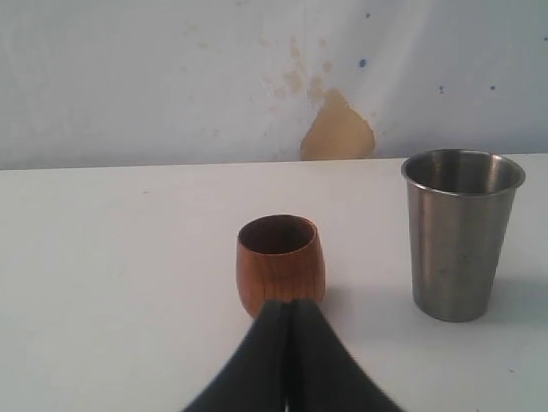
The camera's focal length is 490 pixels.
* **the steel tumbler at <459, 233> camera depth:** 36 cm
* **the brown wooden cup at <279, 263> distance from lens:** 38 cm
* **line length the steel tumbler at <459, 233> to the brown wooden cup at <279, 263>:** 14 cm
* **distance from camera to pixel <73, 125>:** 81 cm
